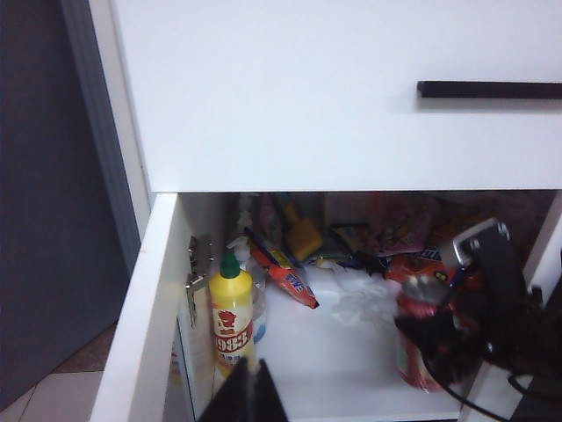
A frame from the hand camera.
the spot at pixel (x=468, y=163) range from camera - 0.373 m
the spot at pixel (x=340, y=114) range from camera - 0.343 m
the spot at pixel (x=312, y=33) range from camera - 0.308 m
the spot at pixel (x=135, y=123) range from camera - 0.341 m
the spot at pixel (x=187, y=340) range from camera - 0.451 m
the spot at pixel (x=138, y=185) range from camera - 0.375 m
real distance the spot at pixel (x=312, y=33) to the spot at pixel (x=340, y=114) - 0.069 m
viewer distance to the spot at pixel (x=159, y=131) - 0.346 m
